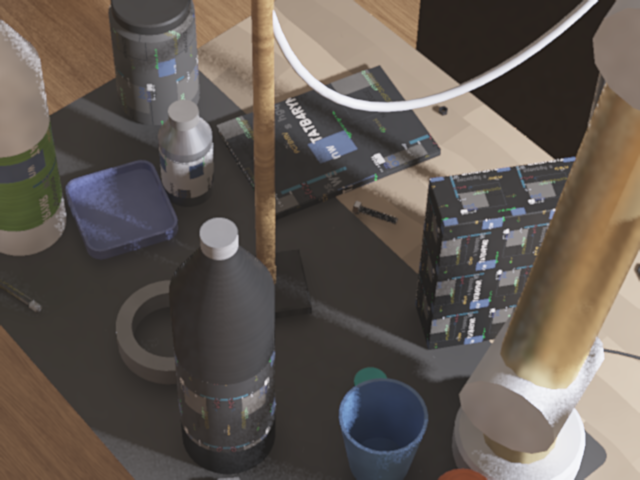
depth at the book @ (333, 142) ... 5.8 feet
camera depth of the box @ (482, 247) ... 5.0 feet
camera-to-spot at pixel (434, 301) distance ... 5.1 feet
